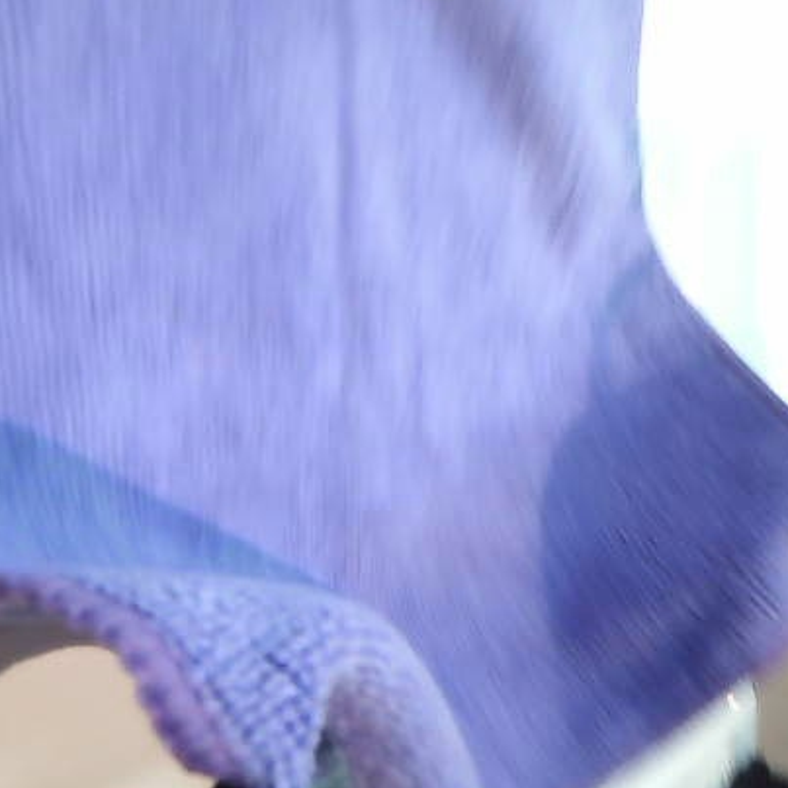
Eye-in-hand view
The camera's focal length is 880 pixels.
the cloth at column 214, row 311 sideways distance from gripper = 25 mm left
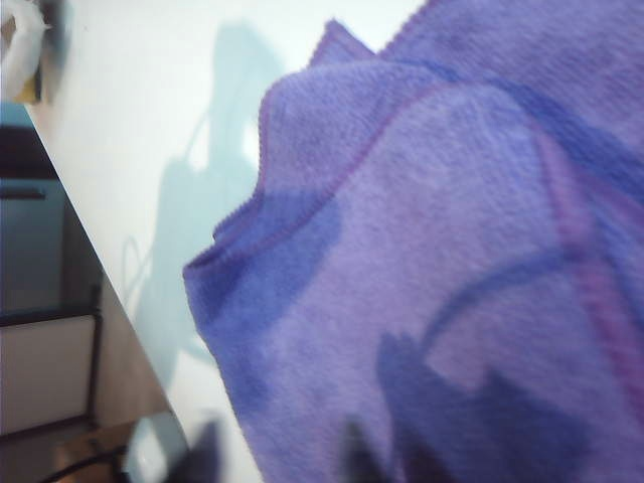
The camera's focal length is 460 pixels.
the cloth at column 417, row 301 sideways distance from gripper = 34 mm right
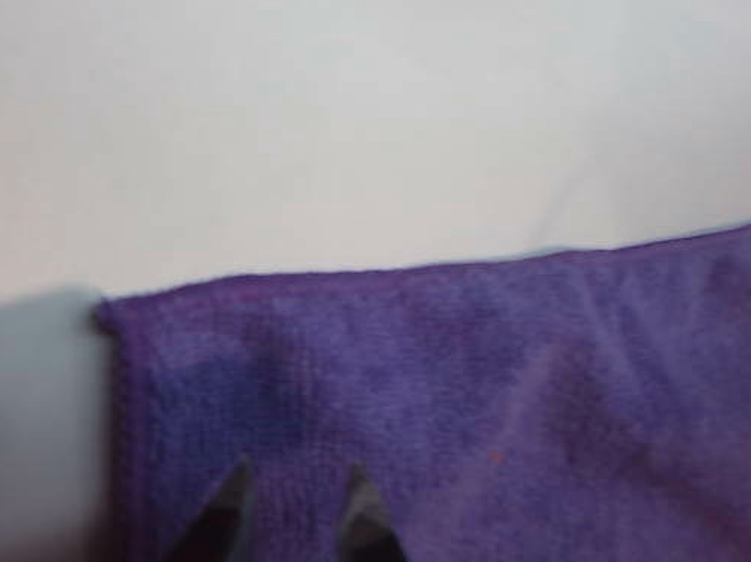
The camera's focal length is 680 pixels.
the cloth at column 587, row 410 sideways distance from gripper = 69 mm right
